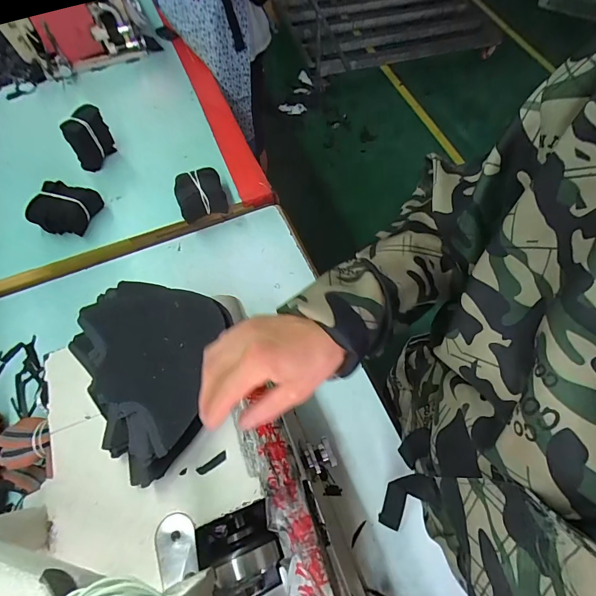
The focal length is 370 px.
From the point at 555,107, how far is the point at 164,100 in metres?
0.75

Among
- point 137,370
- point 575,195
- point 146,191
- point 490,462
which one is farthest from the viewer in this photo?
point 146,191

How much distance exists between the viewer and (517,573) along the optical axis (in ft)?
0.75

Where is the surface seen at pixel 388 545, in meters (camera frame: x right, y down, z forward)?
(0.107, 0.293, 0.432)

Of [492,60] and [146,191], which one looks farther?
[492,60]

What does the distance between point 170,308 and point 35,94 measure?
75.5cm

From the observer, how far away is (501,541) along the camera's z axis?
239 mm

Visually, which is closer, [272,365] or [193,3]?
[272,365]

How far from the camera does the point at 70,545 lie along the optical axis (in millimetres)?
324

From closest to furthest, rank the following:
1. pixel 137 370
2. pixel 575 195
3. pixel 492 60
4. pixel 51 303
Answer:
1. pixel 575 195
2. pixel 137 370
3. pixel 51 303
4. pixel 492 60

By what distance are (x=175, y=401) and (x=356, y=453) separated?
0.858 ft

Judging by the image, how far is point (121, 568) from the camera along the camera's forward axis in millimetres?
316

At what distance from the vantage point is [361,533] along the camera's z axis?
440 millimetres

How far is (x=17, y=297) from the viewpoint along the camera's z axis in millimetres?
604

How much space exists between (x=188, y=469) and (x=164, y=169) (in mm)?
557

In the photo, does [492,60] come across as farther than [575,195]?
Yes

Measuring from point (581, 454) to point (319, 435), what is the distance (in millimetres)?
346

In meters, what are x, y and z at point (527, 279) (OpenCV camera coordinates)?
(0.158, -0.012, 0.248)

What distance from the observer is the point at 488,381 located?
0.26 meters

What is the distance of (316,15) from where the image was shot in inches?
62.82

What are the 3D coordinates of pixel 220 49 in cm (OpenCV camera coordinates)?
(-16.9, -53.9, 79.4)

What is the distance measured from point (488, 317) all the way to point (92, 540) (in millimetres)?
385

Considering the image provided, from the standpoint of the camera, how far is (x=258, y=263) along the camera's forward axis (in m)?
0.62
